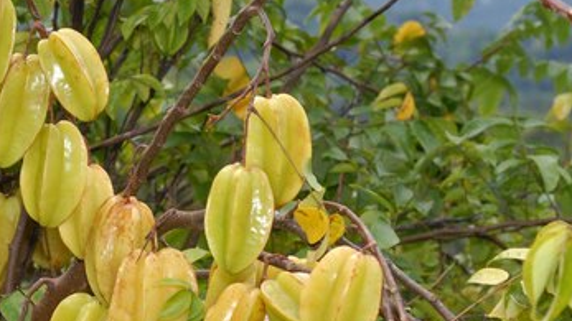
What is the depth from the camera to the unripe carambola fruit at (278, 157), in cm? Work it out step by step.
Opposite edges: (277, 93), (277, 207)
Real size across the view ≈ 11.8 cm
Apparent size = 207 - 93 = 114 px
Focal length ≈ 1150 px
Depth = focal length × real size / apparent size = 1150 × 11.8 / 114 = 119.0 cm
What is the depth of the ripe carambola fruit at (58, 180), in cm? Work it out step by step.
Opposite edges: (67, 120), (41, 225)
Real size across the view ≈ 12.1 cm
Apparent size = √((67 - 41)² + (225 - 120)²) = 108 px
Depth = focal length × real size / apparent size = 1150 × 12.1 / 108 = 128.8 cm
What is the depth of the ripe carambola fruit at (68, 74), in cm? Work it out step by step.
Opposite edges: (55, 30), (94, 120)
Real size across the view ≈ 10.8 cm
Apparent size = √((94 - 55)² + (120 - 30)²) = 98 px
Depth = focal length × real size / apparent size = 1150 × 10.8 / 98 = 126.7 cm
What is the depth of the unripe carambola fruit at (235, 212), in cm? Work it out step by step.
Opposite edges: (250, 166), (231, 275)
Real size across the view ≈ 10.7 cm
Apparent size = √((250 - 231)² + (275 - 166)²) = 111 px
Depth = focal length × real size / apparent size = 1150 × 10.7 / 111 = 110.9 cm
